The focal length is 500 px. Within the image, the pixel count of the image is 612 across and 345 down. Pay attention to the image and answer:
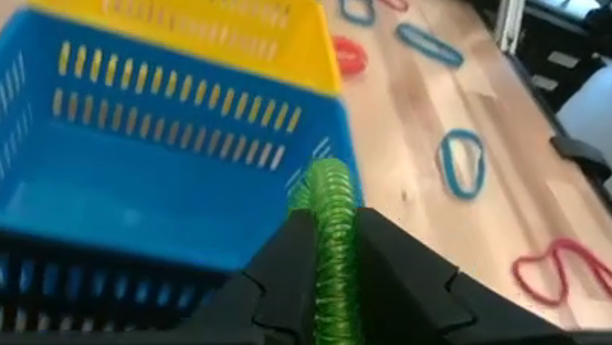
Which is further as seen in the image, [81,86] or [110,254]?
[81,86]

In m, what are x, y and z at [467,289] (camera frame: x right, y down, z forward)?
(0.023, 0.016, 0.071)

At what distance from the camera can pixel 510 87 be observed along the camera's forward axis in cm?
50.2

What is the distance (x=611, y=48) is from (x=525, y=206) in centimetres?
49.2

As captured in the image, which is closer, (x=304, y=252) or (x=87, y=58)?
(x=304, y=252)

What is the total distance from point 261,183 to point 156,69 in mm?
81

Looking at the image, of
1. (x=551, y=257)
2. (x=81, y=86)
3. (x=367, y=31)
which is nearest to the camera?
(x=81, y=86)

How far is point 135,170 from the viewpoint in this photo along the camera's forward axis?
240mm

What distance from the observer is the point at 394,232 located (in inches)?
3.65

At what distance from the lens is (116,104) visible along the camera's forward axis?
245mm

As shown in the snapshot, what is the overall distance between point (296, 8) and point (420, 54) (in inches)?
7.24

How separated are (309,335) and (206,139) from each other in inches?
8.18

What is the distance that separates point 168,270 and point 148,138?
0.395 ft

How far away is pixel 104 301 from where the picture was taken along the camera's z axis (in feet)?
0.525

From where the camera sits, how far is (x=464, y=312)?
64 mm

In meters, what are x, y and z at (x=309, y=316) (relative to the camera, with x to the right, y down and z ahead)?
(0.000, 0.019, 0.067)

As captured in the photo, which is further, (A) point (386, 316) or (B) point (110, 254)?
(B) point (110, 254)

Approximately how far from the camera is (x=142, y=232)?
0.218m

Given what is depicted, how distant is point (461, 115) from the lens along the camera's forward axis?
41.8cm

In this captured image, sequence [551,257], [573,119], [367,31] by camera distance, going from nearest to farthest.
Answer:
[551,257] → [367,31] → [573,119]

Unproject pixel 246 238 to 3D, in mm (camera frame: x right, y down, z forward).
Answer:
(-29, 32, 239)

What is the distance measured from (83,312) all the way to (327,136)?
0.132m

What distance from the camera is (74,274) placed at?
5.95 inches
